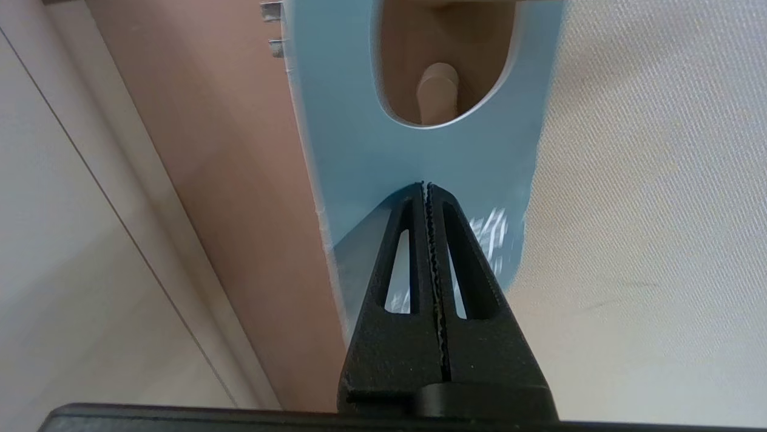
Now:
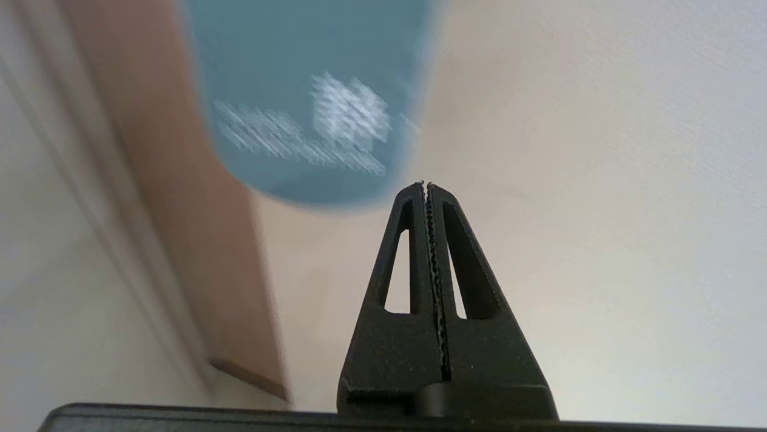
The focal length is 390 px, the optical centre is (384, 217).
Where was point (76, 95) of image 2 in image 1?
[167, 208]
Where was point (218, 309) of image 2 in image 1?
[300, 387]
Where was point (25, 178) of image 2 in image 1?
[131, 294]
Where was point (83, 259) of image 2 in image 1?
[180, 359]
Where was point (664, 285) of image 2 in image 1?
out of view
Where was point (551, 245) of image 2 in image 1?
[693, 334]
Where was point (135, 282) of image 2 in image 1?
[225, 372]
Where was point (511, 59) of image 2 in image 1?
[632, 159]
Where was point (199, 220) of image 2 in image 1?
[279, 305]
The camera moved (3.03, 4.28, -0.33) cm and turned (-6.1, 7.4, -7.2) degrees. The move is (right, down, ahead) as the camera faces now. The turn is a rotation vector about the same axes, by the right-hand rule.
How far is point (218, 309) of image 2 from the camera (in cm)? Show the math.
Same point in image 1: (300, 387)
Lens distortion: small
Corrected for the turn = (300, 387) rotated by (6.1, -7.4, 7.2) degrees = (232, 330)
Shift in y = 330 - 309 = 21 px
Pixels from centre = 330 - 217 = 113 px
Depth = (focal length × move down - pixels from centre × move ahead) / shift = (390 × 4.28 - 113 × (-0.33)) / 21 = (1669.2 - (-37.29)) / 21 = 1706.49 / 21 = 81.3 cm
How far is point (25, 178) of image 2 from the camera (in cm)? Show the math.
Same point in image 1: (131, 294)
Lens distortion: small
Corrected for the turn = (131, 294) rotated by (6.1, -7.4, 7.2) degrees = (50, 219)
Shift in y = 219 - 178 = 41 px
Pixels from centre = 219 - 217 = 2 px
Depth = (focal length × move down - pixels from centre × move ahead) / shift = (390 × 4.28 - 2 × (-0.33)) / 41 = (1669.2 - (-0.66)) / 41 = 1669.86 / 41 = 40.7 cm
